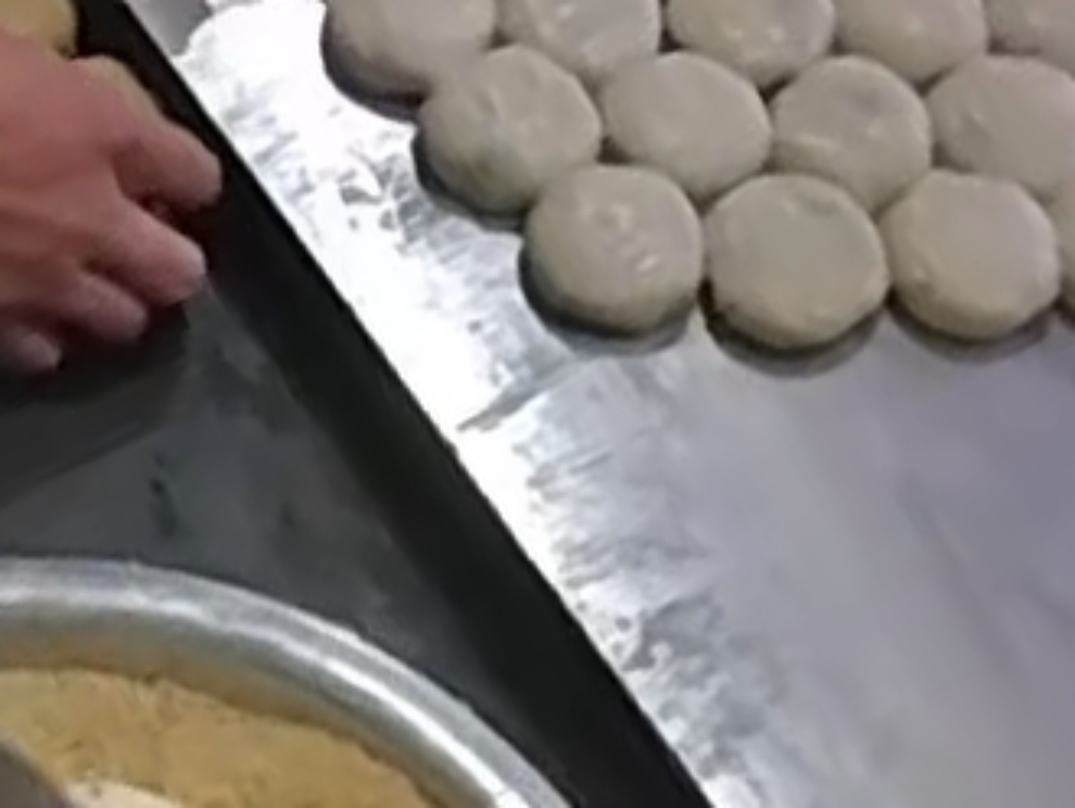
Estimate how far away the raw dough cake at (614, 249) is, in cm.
75.4
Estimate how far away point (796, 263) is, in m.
0.746
